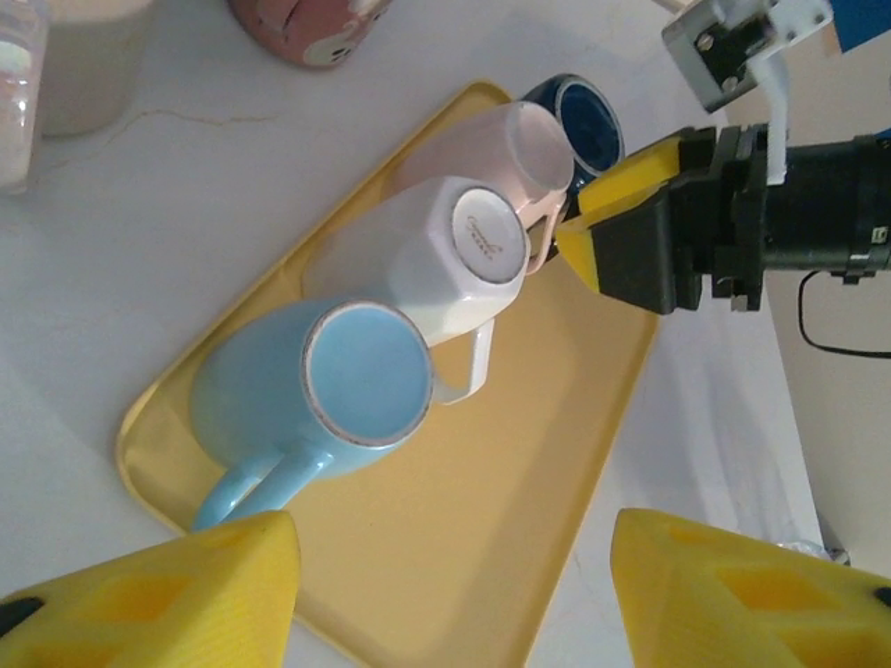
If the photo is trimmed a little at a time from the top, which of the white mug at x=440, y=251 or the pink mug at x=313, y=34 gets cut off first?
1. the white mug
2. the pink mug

2. the pink mug

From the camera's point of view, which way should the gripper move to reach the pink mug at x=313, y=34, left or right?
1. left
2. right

1. left

